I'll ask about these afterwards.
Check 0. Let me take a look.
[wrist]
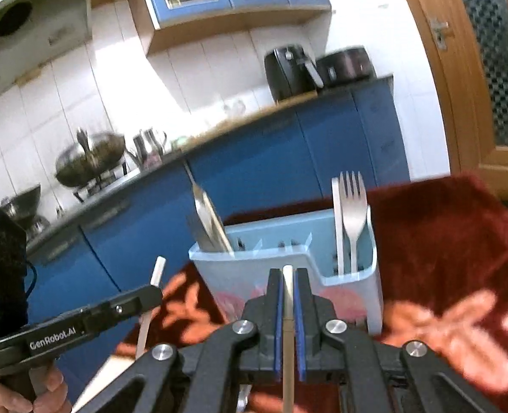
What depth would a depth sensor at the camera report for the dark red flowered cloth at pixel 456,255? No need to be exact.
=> The depth is 0.24 meters.
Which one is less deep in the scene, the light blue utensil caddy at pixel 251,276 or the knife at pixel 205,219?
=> The light blue utensil caddy is in front.
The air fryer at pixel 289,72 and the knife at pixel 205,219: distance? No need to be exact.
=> Approximately 1.08 meters.
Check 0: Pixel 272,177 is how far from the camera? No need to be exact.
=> 0.94 meters from the camera.
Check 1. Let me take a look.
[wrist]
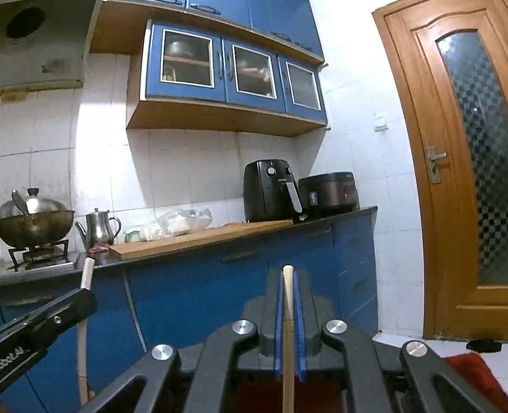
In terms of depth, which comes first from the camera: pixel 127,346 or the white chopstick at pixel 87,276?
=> The white chopstick at pixel 87,276, it seems.
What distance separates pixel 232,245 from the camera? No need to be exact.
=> It's 0.79 meters away.
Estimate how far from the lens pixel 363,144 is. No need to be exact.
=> It's 1.34 meters away.
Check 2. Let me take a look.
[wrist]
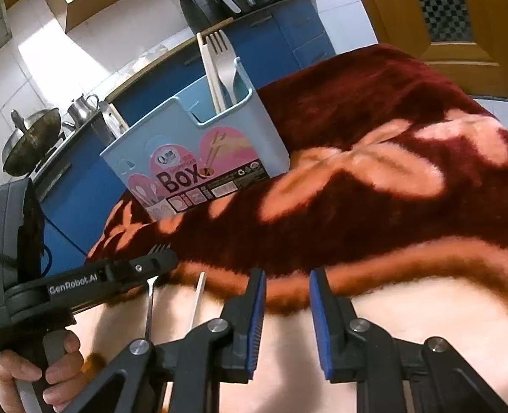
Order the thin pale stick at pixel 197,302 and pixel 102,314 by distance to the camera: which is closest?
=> I'd say the thin pale stick at pixel 197,302.
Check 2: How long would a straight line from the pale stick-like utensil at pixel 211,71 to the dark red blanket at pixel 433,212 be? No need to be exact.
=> I get 0.23 meters.
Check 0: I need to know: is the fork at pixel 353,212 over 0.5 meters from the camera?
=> Nope
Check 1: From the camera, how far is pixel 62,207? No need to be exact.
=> 0.65 meters.
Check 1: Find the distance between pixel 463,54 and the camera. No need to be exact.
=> I'd estimate 0.80 meters.
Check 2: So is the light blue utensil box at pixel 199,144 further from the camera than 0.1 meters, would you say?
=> Yep
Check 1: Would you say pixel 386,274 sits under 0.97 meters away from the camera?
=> Nope
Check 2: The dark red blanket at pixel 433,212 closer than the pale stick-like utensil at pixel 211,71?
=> Yep
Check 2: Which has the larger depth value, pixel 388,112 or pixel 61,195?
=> Pixel 61,195 is the farther one.
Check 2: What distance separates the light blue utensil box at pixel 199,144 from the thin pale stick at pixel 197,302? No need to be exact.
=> It's about 0.14 meters.
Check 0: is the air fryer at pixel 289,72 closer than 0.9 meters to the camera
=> Nope
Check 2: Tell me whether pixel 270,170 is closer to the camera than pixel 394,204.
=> Nope
